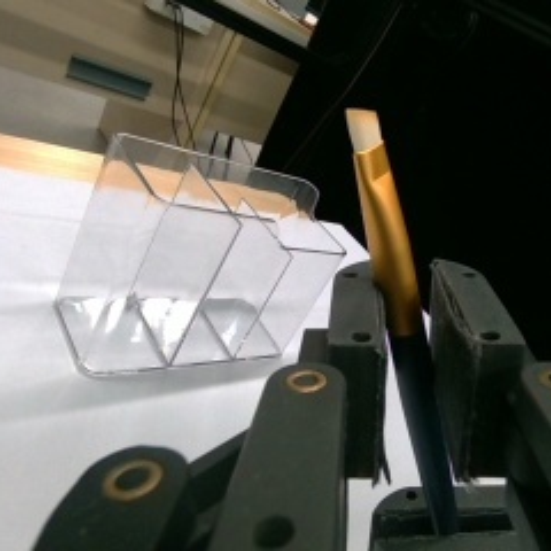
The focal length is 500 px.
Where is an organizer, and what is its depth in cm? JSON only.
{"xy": [205, 258], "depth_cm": 22.6}
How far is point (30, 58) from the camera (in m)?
1.157
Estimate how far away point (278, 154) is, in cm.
146.9
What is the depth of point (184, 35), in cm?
130.4
